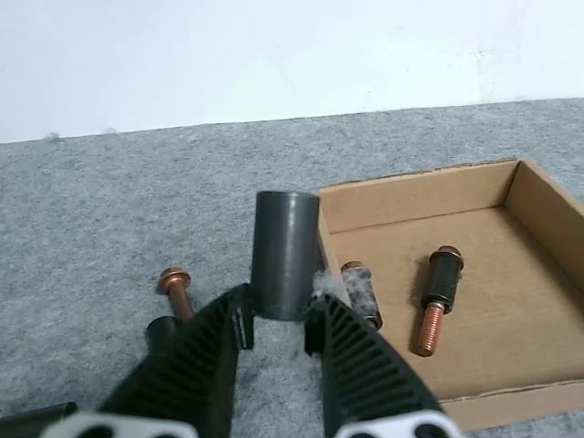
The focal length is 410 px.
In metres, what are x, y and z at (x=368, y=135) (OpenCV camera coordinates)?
(0.065, -0.083, 0.407)

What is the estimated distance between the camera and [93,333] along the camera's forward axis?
0.244 meters

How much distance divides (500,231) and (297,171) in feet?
0.558

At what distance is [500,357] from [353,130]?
26.4 cm

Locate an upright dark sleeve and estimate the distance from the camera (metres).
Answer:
[285,251], 0.120 metres

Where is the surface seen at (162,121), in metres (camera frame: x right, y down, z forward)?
(-0.150, -0.105, 0.442)

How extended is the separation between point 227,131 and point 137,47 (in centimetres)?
11.3

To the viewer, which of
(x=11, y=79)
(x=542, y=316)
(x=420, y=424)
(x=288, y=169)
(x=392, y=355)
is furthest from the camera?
(x=11, y=79)

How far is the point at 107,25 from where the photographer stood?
379mm

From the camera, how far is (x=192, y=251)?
0.294 metres

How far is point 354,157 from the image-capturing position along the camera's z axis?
0.379m

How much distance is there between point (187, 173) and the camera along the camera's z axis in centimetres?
37.4

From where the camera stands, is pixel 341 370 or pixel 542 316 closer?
pixel 341 370

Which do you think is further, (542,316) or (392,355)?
(542,316)

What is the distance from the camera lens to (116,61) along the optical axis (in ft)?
1.313

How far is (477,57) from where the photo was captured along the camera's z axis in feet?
1.370

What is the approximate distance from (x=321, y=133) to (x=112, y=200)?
20.5 cm

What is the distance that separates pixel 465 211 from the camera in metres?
0.305
